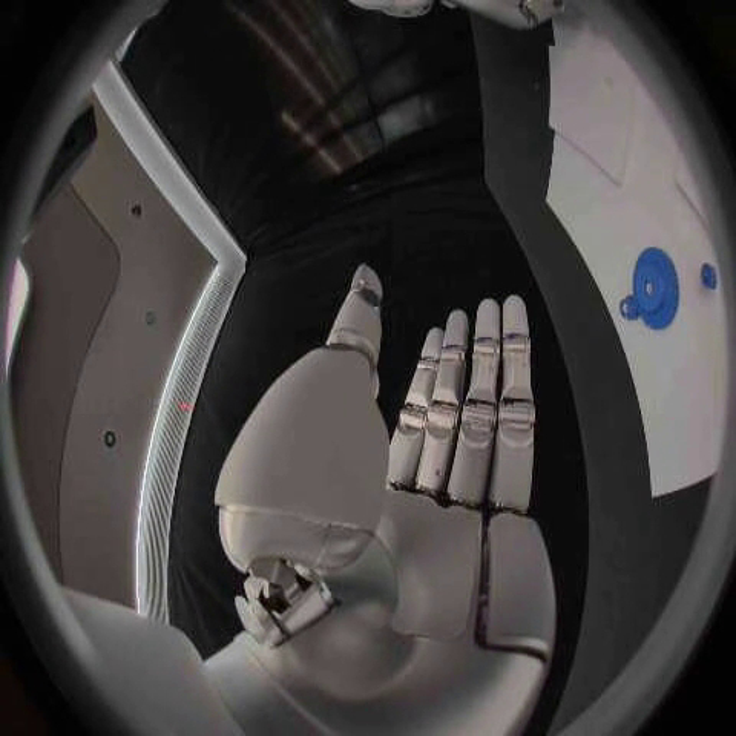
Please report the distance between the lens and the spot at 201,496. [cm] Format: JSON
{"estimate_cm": 91.8}

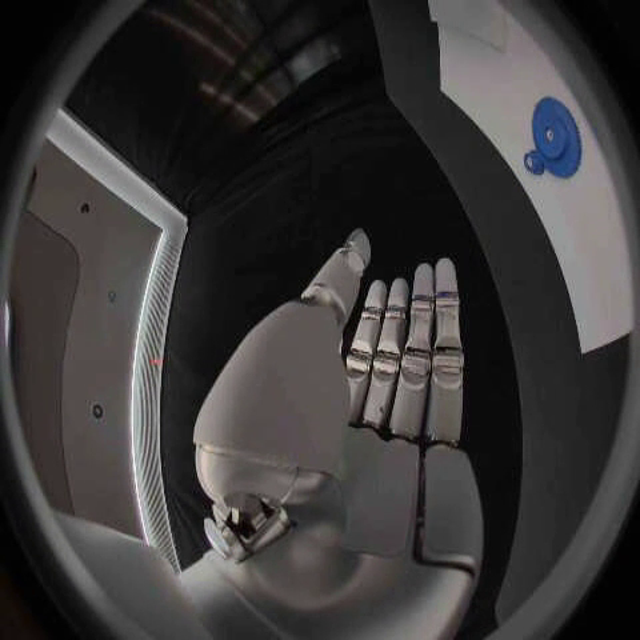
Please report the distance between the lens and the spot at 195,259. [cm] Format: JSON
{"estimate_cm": 122.3}

